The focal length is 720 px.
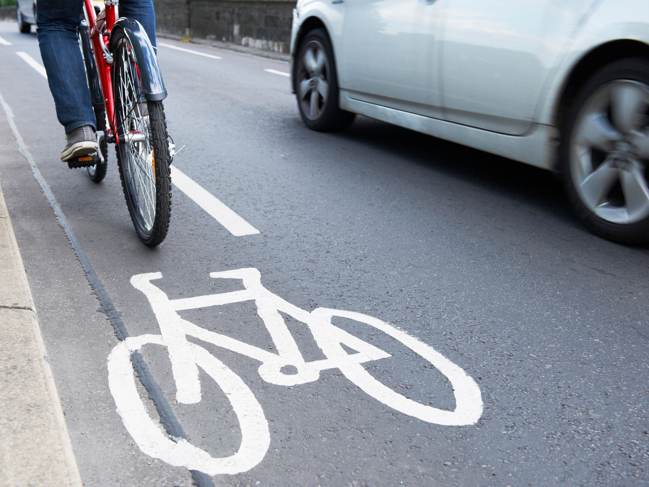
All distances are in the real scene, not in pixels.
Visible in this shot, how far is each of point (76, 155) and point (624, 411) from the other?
2790 millimetres

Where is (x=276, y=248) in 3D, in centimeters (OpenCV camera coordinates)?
(-24, 3, 358)

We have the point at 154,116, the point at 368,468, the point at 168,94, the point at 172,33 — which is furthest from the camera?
the point at 172,33

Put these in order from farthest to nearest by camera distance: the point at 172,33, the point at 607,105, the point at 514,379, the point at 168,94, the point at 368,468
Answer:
the point at 172,33
the point at 168,94
the point at 607,105
the point at 514,379
the point at 368,468

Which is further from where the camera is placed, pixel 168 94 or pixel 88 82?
pixel 168 94

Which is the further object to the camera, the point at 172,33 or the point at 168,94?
the point at 172,33

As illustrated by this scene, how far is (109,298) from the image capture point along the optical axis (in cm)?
298

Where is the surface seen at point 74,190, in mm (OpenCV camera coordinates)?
(-1592, -338, 4534)

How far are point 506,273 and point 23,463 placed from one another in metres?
2.27

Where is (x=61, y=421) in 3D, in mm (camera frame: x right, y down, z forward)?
(-729, 493, 1972)

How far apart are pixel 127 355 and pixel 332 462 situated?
92cm

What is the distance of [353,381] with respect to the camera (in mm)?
2380

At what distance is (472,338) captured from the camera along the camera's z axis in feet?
8.86

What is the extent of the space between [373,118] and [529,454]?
15.2 feet

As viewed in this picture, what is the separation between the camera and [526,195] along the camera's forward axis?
4.54 meters

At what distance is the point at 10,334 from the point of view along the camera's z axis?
7.90ft

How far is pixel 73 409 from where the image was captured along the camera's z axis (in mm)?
2179

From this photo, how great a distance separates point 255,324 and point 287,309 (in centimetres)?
19

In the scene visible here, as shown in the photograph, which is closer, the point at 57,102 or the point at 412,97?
the point at 57,102

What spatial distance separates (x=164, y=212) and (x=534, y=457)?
6.44 ft

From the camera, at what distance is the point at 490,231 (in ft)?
12.8

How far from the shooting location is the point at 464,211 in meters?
4.21

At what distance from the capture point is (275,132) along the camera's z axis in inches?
249
